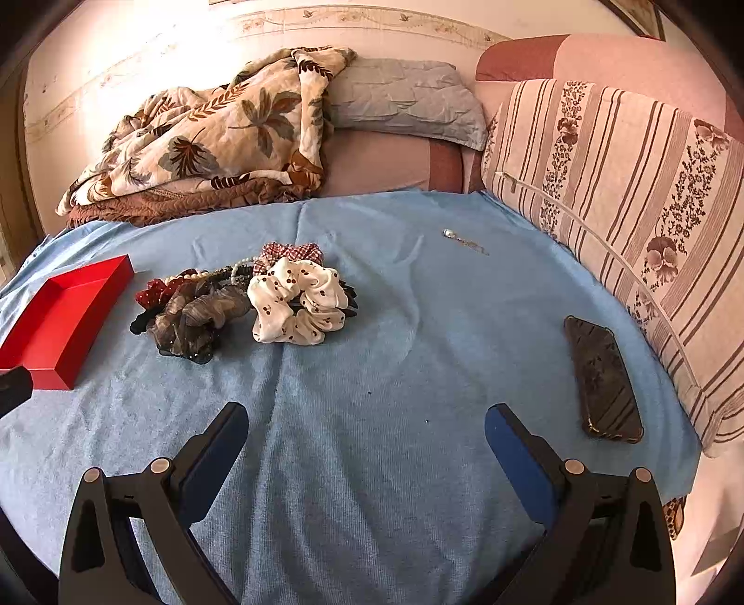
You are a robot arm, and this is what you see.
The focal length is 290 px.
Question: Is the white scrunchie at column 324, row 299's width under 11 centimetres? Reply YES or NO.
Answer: YES

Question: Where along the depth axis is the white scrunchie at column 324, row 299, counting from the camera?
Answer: 23.9 centimetres

